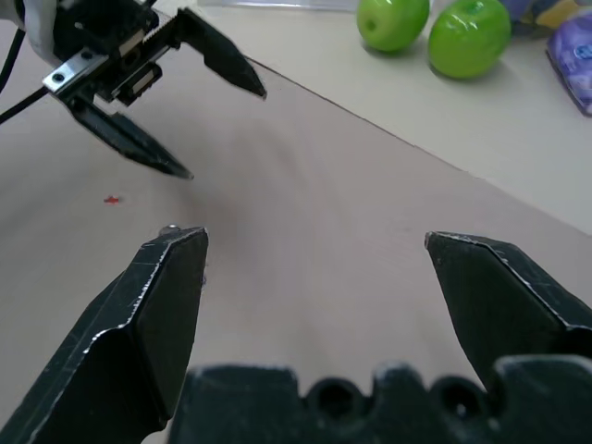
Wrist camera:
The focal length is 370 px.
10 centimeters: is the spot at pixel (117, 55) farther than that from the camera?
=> Yes.
